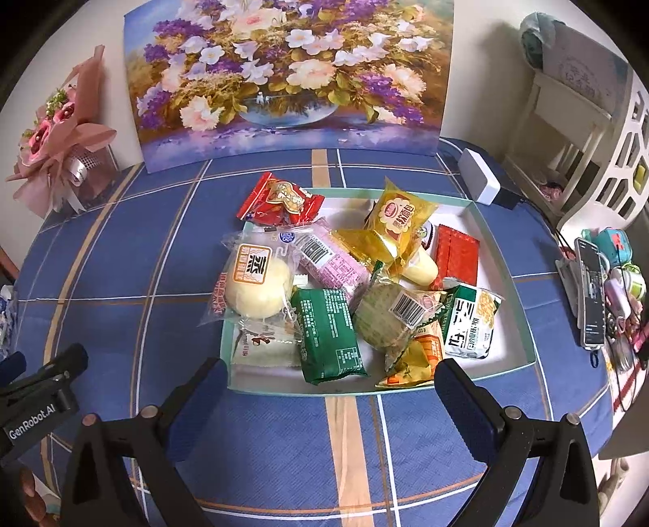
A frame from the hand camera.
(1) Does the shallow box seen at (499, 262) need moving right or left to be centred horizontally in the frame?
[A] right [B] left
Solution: B
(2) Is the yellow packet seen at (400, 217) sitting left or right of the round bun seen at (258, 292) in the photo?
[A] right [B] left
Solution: A
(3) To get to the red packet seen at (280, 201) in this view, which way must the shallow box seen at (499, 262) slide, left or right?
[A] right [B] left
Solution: B
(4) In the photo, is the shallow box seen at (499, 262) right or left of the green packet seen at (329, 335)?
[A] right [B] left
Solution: A
